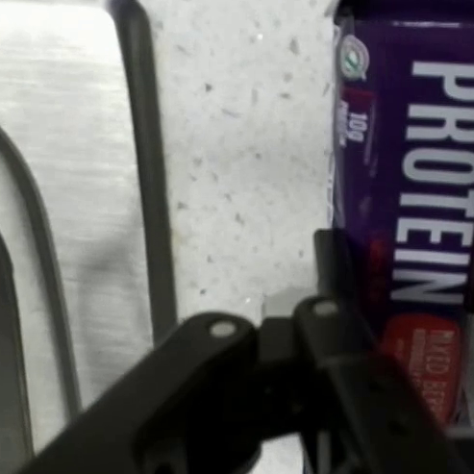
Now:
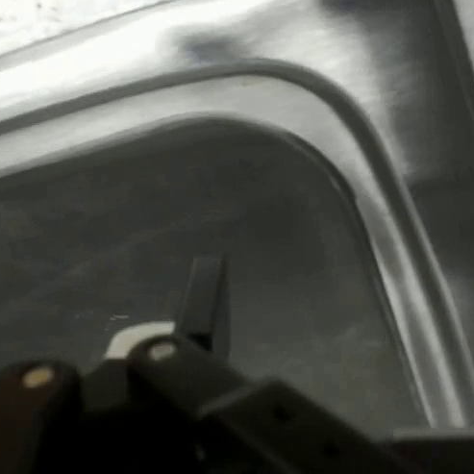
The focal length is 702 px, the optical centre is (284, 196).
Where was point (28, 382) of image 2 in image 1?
on the gripper
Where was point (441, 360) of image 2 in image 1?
out of view
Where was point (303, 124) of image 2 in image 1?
out of view
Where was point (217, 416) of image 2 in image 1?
on the gripper
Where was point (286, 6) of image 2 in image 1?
out of view
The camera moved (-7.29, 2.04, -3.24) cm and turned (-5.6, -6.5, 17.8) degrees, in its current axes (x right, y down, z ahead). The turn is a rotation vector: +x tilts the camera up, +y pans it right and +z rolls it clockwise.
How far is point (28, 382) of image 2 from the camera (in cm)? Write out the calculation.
Same point in image 1: it moves with the camera, so can't triangulate
Depth ≈ 10.6 cm
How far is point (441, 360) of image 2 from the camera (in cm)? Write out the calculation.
Same point in image 1: out of view, so can't triangulate
Depth ≈ 26.7 cm
